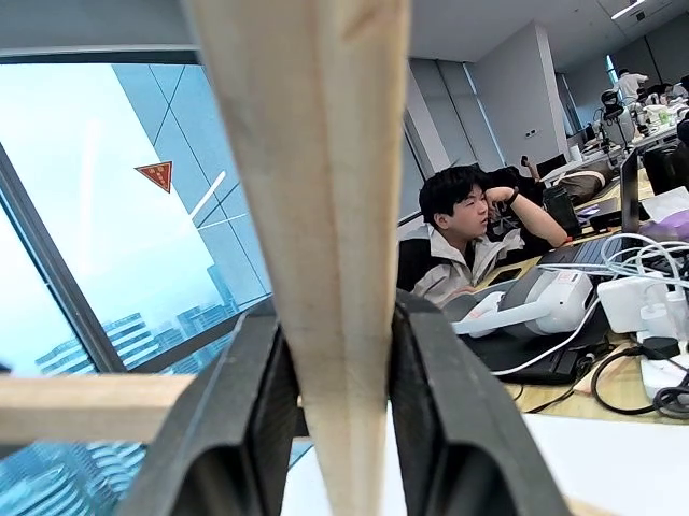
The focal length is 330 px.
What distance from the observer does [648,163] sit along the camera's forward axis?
80.6cm

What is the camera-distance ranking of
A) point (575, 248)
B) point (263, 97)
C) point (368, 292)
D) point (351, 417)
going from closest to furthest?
point (263, 97)
point (368, 292)
point (351, 417)
point (575, 248)

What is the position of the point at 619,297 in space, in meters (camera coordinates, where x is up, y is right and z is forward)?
(-0.029, 0.408, 0.486)

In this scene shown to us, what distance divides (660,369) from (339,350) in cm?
52.3

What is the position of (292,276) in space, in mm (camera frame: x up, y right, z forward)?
(0, -10, 61)

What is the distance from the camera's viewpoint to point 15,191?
46.64 inches

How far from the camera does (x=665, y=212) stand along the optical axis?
766mm

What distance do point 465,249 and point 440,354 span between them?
1.170 meters

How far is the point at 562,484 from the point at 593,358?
0.779ft

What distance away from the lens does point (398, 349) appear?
7.4cm

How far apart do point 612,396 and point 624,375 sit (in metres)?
0.046

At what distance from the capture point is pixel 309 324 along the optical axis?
2.64 inches

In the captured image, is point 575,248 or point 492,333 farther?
point 575,248

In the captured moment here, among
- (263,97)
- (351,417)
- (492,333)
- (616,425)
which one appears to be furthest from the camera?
(492,333)

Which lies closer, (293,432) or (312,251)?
(312,251)

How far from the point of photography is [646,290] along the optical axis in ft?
1.507

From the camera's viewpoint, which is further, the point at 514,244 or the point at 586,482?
the point at 514,244

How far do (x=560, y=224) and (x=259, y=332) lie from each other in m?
1.354

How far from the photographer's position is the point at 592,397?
44.6 cm

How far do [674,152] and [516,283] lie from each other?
1.984ft

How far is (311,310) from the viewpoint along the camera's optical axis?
0.213ft

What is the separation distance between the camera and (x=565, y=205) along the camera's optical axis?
1151mm

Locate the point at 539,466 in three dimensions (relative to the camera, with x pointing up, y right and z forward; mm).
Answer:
(-28, 29, 49)
